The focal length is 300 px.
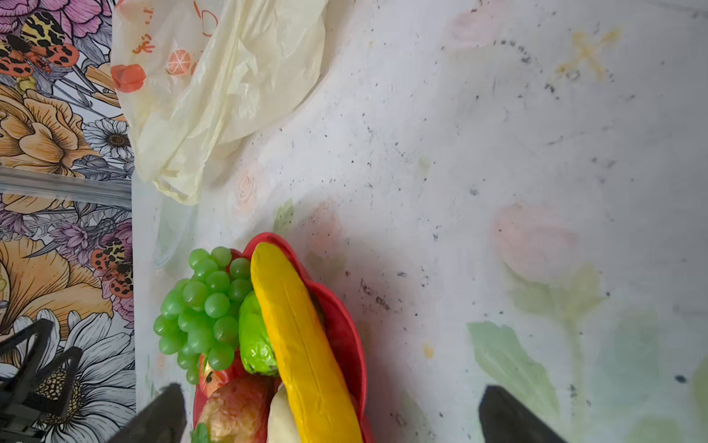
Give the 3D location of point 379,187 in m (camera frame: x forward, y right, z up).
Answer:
(0.235, 0.018, 0.023)

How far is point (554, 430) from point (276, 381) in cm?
17.9

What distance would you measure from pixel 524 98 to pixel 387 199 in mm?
100

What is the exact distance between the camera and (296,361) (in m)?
0.17

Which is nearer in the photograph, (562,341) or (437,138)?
(562,341)

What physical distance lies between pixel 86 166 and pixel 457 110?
0.88m

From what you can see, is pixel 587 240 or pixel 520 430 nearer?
pixel 520 430

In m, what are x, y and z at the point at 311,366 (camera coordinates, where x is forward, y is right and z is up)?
(0.166, -0.024, -0.076)

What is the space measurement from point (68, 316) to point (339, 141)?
76.9 centimetres

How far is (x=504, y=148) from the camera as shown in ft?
0.59

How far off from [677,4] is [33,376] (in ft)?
1.78

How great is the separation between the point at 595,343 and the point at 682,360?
1.04 inches

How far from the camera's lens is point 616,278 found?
0.14 m

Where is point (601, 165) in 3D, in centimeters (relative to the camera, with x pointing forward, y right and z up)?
(15.2, 11.5, 2.4)

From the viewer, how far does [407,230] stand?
216 millimetres

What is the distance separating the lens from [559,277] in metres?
0.16

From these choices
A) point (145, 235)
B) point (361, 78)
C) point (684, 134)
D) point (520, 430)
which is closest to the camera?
point (520, 430)

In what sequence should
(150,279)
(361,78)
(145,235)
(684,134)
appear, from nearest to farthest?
(684,134)
(361,78)
(150,279)
(145,235)

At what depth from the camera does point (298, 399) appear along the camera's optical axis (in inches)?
6.22

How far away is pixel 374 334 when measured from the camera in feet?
0.74

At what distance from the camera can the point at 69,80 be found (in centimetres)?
51.8

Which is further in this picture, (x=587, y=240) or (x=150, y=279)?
(x=150, y=279)

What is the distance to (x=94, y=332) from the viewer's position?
649 mm
